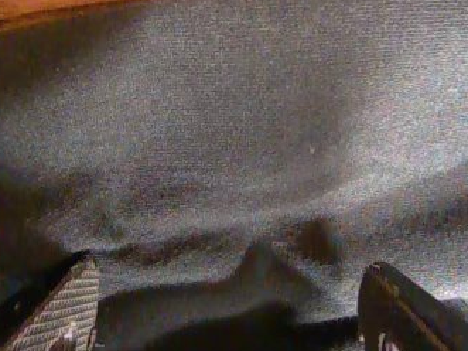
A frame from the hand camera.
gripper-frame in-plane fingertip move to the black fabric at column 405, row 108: 4.0 cm to the right, 2.8 cm up.
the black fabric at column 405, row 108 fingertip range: 5.5 cm.
